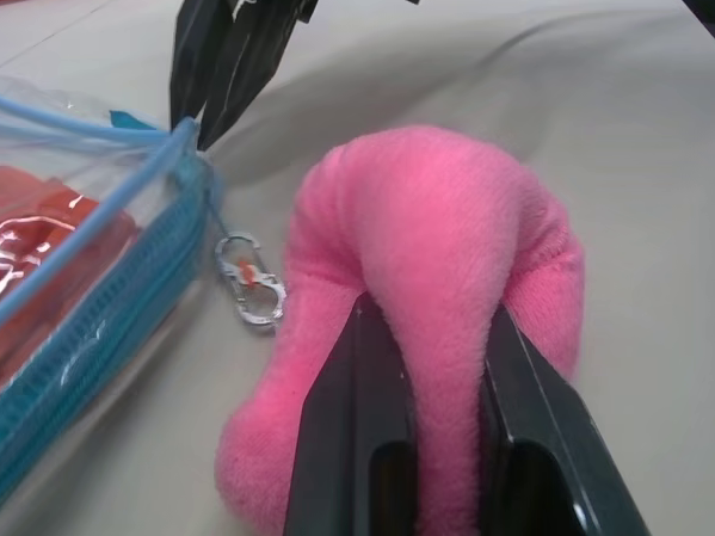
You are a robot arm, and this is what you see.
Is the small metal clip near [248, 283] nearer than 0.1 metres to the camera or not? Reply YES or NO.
NO
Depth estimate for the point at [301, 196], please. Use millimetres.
110
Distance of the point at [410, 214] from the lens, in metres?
0.075
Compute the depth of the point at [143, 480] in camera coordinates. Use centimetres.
10.6
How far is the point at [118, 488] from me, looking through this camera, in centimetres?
10.5
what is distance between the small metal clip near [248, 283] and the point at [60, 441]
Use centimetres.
6.1
